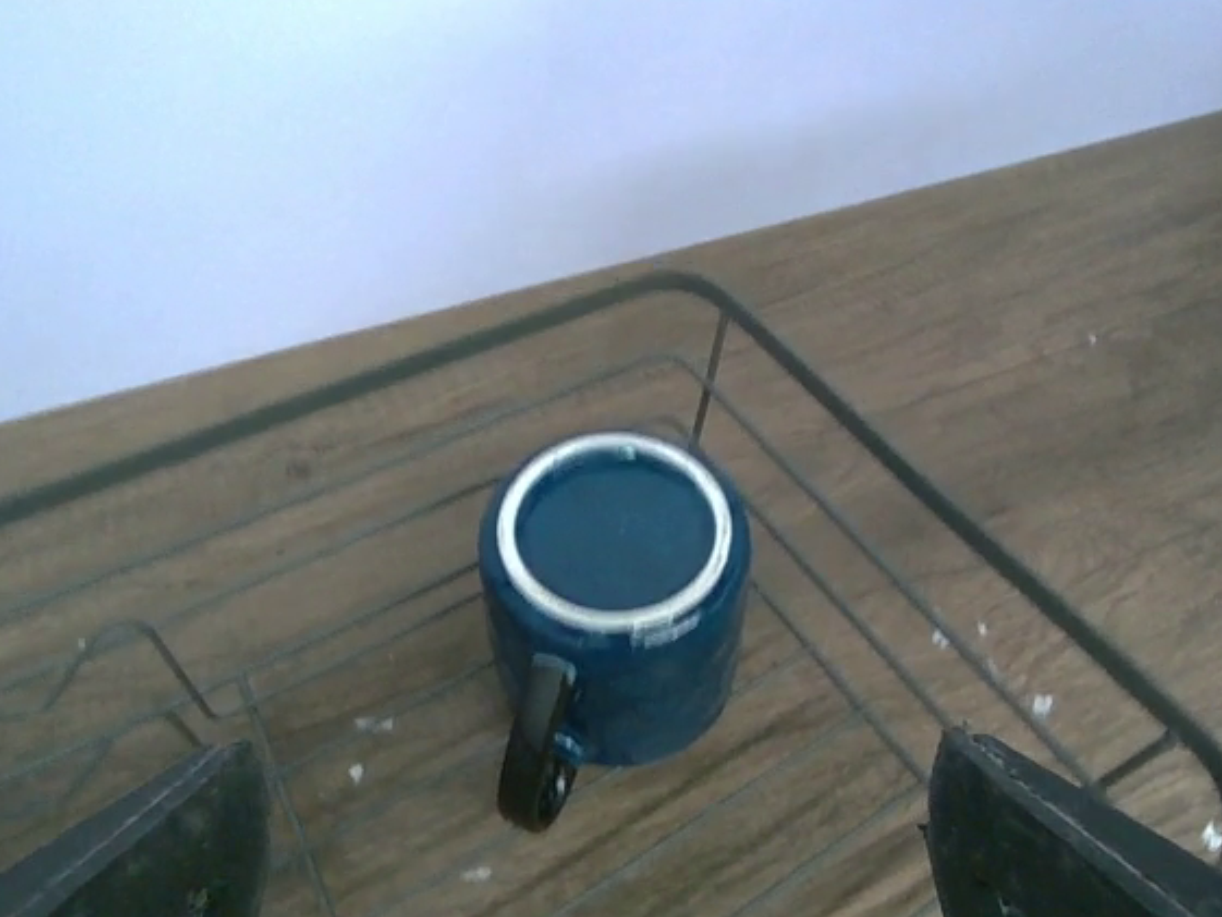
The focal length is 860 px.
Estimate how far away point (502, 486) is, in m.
0.27
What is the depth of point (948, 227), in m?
0.54
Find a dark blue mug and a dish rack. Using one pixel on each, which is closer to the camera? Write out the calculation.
Dark blue mug: at (615, 549), depth ≈ 25.3 cm
Dish rack: at (258, 576), depth ≈ 37.5 cm
Compare the depths: 25.3 < 37.5
Closer to the camera: dark blue mug
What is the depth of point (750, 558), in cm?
25.8
